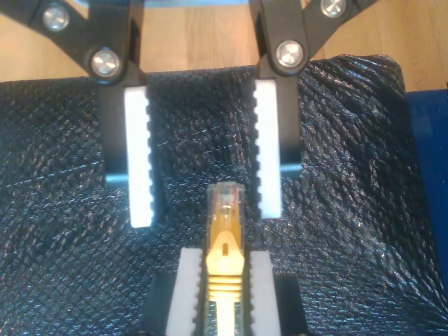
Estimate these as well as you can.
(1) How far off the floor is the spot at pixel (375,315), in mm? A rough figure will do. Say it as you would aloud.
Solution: eighty-one millimetres
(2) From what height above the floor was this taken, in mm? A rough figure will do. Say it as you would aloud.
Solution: five hundred thirty-two millimetres
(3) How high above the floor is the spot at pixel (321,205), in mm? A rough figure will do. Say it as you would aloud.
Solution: ninety millimetres
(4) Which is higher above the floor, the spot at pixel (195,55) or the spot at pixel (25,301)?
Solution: the spot at pixel (25,301)
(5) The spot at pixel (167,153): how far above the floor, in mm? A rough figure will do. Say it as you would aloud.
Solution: ninety-seven millimetres
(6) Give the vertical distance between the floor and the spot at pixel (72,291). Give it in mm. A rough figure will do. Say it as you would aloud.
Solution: eighty-four millimetres
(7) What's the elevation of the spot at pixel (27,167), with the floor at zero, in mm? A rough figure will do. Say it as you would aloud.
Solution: ninety-five millimetres
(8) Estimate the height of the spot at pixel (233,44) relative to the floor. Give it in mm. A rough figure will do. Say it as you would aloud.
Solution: zero millimetres
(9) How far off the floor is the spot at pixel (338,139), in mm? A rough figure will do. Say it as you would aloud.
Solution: ninety-five millimetres
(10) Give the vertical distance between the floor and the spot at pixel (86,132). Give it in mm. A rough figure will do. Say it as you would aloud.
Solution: one hundred millimetres
